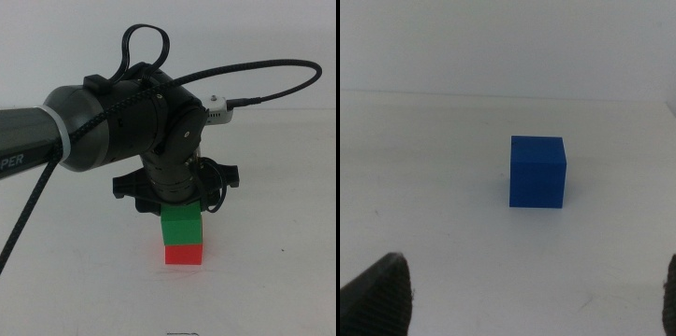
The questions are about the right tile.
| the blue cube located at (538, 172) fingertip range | 0.263 m |
